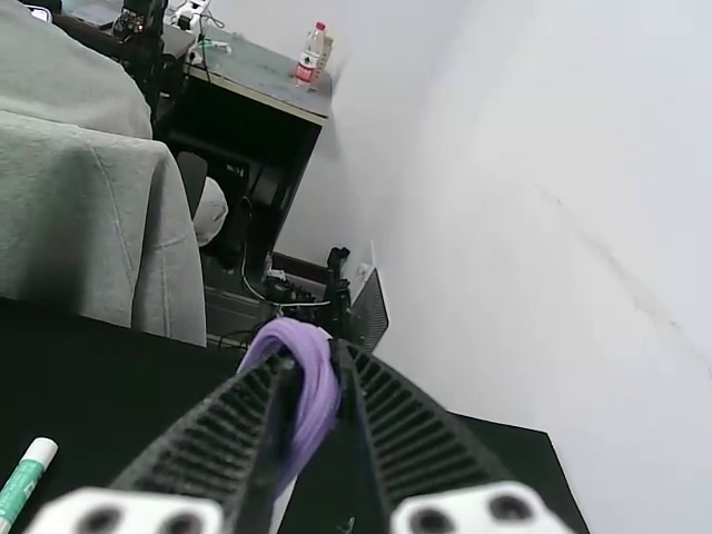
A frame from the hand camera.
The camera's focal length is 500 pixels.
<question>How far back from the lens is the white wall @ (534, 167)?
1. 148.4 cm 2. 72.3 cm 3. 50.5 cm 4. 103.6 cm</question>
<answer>4</answer>
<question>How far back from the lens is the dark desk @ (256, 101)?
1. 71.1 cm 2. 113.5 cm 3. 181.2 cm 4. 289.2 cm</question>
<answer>3</answer>
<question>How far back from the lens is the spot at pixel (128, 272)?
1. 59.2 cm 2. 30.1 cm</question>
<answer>1</answer>
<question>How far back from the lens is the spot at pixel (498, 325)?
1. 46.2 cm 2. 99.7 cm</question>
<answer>2</answer>
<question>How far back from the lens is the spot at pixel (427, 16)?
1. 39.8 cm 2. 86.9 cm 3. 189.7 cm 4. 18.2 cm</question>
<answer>3</answer>
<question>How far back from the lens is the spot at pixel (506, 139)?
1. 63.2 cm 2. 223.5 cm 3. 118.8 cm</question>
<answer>3</answer>
